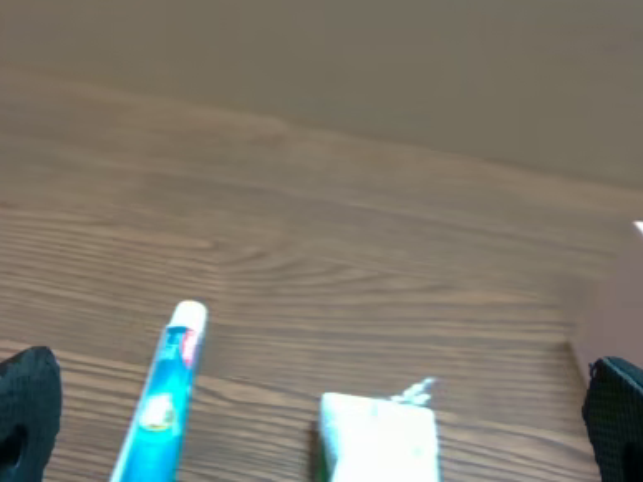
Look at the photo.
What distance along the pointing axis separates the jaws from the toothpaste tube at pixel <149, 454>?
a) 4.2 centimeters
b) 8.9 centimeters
b) 8.9 centimeters
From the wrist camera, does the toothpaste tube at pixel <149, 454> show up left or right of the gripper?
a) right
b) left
b) left
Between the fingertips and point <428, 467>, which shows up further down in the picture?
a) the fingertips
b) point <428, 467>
b) point <428, 467>
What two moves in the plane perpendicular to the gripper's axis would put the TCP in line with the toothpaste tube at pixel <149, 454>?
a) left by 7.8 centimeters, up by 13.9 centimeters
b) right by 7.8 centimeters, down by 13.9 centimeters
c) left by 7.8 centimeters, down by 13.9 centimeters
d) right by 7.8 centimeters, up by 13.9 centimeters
c) left by 7.8 centimeters, down by 13.9 centimeters
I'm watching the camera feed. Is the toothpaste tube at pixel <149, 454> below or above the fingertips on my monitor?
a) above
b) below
b) below
